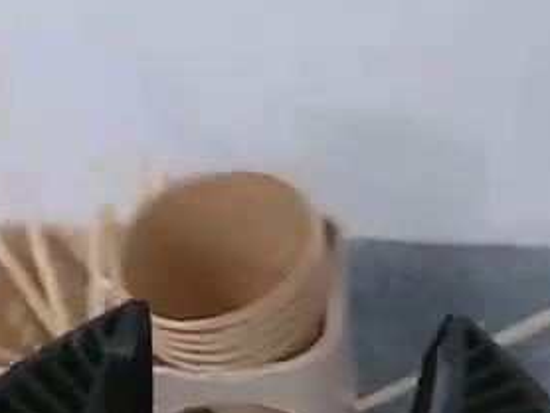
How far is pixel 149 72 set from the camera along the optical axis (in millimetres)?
513

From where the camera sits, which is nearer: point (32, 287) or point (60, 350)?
point (60, 350)

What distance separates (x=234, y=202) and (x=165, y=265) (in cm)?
3.7

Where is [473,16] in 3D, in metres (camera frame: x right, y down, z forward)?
(0.099, -0.095, 0.451)

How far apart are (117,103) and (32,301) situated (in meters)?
0.19

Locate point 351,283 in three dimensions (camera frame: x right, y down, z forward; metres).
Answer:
(0.044, 0.045, 0.528)

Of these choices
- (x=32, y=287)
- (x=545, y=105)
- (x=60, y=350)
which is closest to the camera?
(x=60, y=350)

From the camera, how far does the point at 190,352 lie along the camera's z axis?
318 mm

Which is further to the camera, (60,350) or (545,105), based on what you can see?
(545,105)

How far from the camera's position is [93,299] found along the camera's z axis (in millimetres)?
393

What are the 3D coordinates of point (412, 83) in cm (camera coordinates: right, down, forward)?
(7.4, -6.6, 48.5)

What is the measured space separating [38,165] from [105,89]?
86 mm

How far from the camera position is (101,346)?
0.384 ft

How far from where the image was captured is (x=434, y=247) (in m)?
0.54

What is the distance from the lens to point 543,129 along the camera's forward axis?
1.605 feet

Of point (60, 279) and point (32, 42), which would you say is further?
point (32, 42)

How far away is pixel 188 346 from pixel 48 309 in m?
0.10

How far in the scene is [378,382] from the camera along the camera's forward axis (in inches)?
18.60

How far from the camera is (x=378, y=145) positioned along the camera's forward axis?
520mm

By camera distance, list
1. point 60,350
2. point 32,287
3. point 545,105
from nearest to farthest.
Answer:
point 60,350
point 32,287
point 545,105

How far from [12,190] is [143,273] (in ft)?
0.99

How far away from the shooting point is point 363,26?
468 mm

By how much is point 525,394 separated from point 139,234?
23.5 centimetres
